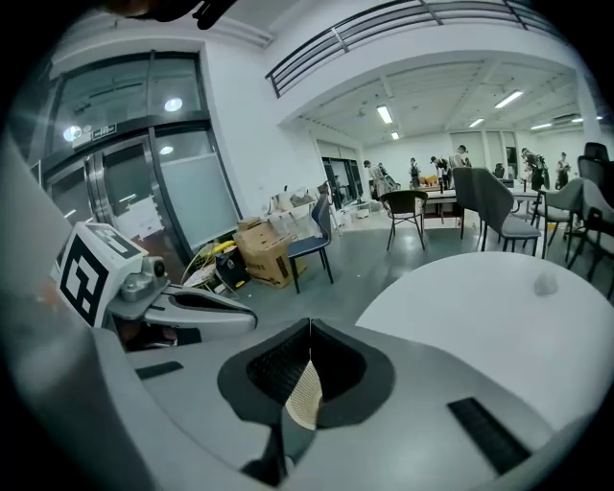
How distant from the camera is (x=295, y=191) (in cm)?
205.6

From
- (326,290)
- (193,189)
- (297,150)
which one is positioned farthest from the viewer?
(297,150)

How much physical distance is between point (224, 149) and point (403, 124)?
5.412 m

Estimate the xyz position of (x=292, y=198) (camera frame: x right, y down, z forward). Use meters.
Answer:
(-0.259, -0.671, 1.979)

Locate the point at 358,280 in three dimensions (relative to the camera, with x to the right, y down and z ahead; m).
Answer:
(0.468, 0.344, 1.356)

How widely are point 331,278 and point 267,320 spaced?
0.729m

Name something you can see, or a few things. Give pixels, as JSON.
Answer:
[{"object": "trash", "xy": [545, 283]}, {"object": "table", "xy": [498, 315]}]

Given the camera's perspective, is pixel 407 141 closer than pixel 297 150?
No

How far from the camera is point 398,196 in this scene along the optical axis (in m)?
1.316

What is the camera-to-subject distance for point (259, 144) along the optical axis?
210.8 cm

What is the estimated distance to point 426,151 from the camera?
13.320 feet

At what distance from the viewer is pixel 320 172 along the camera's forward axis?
11.430 feet

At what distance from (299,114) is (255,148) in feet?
3.774

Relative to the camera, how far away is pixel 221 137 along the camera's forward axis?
66.00 inches

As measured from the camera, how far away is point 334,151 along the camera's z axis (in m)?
4.404

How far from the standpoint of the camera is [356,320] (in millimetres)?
948

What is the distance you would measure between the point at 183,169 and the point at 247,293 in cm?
200.3
